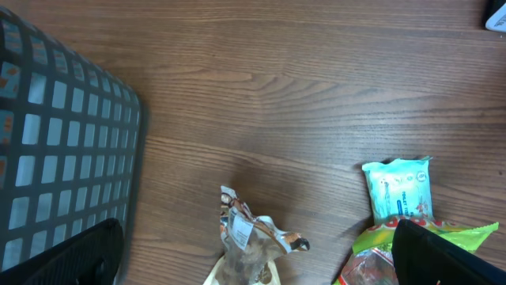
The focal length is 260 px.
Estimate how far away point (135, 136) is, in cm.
38.3
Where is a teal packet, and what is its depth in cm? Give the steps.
Pixel: (398, 179)
Endpoints: (396, 159), (402, 214)
Size in the image = sqrt((402 - 396)^2 + (214 - 159)^2) = 55 px
Actual size ≈ 7.1 cm
Distance = focal length * actual size / size in the image = 260 * 7.1 / 55 = 33.6 cm
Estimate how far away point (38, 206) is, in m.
0.233
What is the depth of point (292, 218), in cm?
38.0
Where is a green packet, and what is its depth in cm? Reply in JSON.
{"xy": [466, 237], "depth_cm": 26.5}
